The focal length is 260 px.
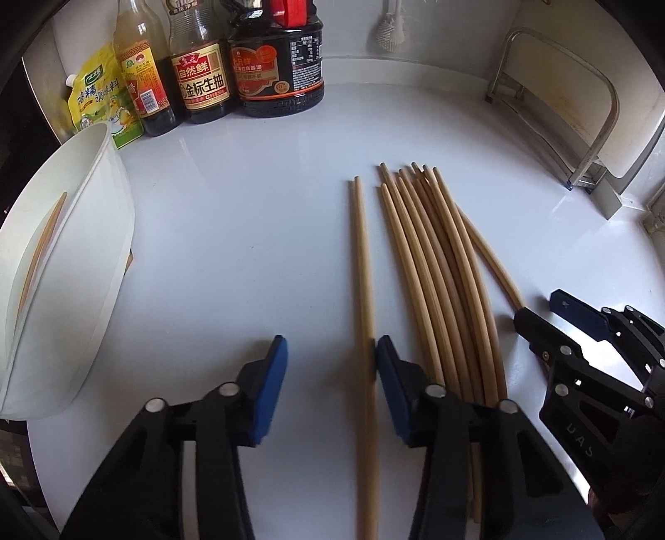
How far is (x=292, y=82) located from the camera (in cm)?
19.6

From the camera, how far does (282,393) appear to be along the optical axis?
117 mm

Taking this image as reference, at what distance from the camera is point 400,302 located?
139mm

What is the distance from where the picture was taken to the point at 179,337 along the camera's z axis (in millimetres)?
129

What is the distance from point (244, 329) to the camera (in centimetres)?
13.2

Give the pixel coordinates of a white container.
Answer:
[71,266]

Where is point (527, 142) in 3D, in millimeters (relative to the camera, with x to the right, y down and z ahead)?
(276, -191, 239)

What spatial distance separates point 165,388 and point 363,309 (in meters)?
0.125

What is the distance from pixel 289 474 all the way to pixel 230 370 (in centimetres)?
6.3

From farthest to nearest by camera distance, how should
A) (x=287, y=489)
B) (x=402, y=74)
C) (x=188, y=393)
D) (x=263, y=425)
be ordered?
(x=402, y=74) → (x=188, y=393) → (x=287, y=489) → (x=263, y=425)

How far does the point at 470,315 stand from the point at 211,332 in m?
0.148

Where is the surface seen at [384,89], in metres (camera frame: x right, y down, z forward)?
(0.072, -0.257, 0.271)

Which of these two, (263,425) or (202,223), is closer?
(263,425)

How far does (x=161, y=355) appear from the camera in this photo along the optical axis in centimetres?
12.3

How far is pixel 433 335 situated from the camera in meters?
0.126

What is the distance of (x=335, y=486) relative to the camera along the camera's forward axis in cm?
9.5

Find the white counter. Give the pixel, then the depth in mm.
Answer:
(249, 216), 167 mm

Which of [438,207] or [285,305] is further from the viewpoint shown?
[438,207]

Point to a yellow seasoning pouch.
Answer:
(104, 100)

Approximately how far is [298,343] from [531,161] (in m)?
0.330
